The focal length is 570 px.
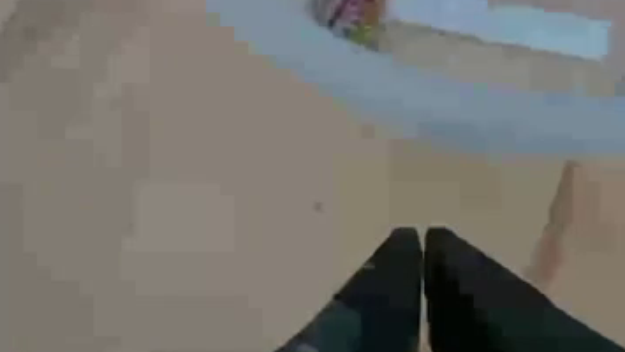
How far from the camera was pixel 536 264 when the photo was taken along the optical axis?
0.145 m

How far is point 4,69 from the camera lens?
0.177 metres

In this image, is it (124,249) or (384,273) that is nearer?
(384,273)

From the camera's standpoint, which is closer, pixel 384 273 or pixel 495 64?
pixel 384 273

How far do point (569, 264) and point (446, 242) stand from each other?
70mm

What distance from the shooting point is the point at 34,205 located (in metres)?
0.165

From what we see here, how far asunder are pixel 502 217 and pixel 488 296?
0.271 ft

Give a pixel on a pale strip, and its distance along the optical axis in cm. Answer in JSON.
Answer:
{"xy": [499, 20], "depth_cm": 16.3}

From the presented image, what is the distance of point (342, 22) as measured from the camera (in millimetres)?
168

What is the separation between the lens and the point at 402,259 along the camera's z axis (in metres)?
0.085

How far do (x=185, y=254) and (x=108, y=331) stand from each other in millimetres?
28

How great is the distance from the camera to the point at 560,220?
147 millimetres

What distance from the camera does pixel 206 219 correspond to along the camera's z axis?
0.158 meters

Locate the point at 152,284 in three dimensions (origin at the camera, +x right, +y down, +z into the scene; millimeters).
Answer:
(-42, 29, 156)

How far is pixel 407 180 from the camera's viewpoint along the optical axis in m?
0.155

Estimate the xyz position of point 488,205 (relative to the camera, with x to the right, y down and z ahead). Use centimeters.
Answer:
(4.7, 0.8, 15.1)

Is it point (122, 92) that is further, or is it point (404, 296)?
point (122, 92)
